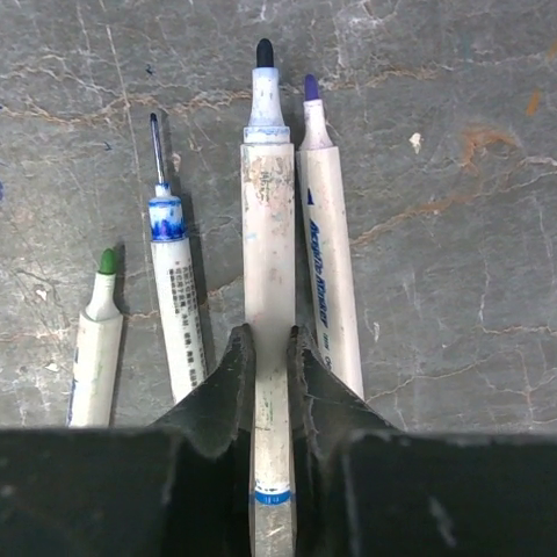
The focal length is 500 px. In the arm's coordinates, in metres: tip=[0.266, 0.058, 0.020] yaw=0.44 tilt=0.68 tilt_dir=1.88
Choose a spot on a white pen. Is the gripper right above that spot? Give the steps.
White pen: at (318, 159)
Spot straight below the gripper: (271, 323)
Gap right in the picture ≈ 0.013 m
Gap up in the picture ≈ 0.051 m
Picture right, in the arm's axes = (cos(yaw), sin(yaw)) = (cos(0.44), sin(0.44)) = (0.905, 0.426)
Picture up, in the arm's axes = (-sin(yaw), cos(yaw)) = (-0.426, 0.905)
Move = gap right × picture right + gap up × picture up = 0.013 × (0.905, 0.426) + 0.051 × (-0.426, 0.905) = (-0.010, 0.052) m
New position = tip + move = (0.266, 0.058) + (-0.010, 0.052) = (0.256, 0.110) m
Length of the move = √((-0.010)² + 0.052²) = 0.053 m
Lined up (within 0.02 m)? 0.053 ≥ 0.02, so no
